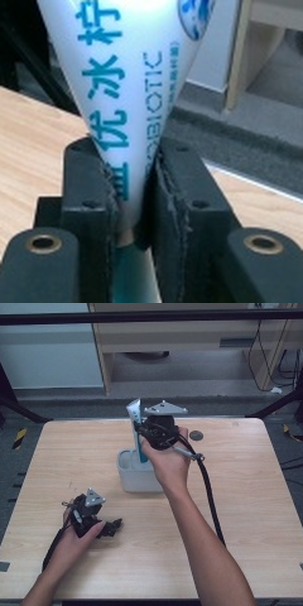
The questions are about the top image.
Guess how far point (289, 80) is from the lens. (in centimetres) ~171.5 centimetres
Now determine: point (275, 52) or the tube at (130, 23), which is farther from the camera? point (275, 52)
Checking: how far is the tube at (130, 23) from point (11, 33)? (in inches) ~55.7 inches
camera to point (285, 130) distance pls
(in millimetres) ~1492 millimetres
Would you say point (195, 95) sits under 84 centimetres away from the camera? no
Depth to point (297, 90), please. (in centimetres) ~166.1 centimetres
